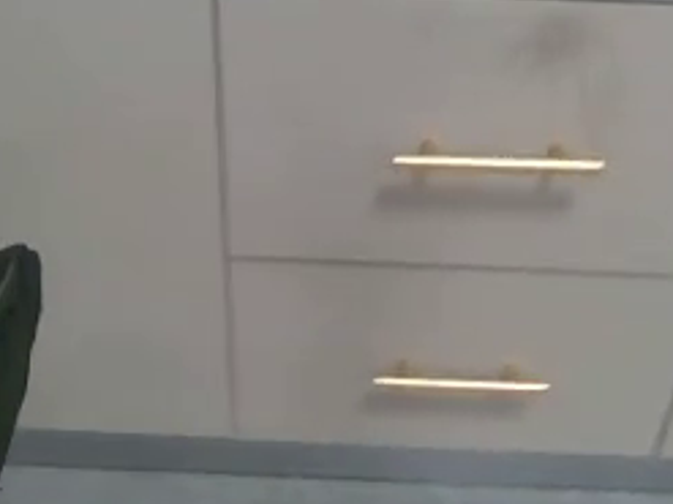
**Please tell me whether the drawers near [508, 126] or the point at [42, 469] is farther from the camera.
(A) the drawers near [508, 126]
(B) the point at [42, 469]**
B

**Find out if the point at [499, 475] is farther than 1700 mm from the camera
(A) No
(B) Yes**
A

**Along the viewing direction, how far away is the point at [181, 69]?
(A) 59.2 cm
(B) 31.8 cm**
A

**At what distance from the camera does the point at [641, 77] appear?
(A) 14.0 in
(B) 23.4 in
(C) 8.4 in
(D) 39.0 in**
B

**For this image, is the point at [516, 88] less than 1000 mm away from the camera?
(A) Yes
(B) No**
A

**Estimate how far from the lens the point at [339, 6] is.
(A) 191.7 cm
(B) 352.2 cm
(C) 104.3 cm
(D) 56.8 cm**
D

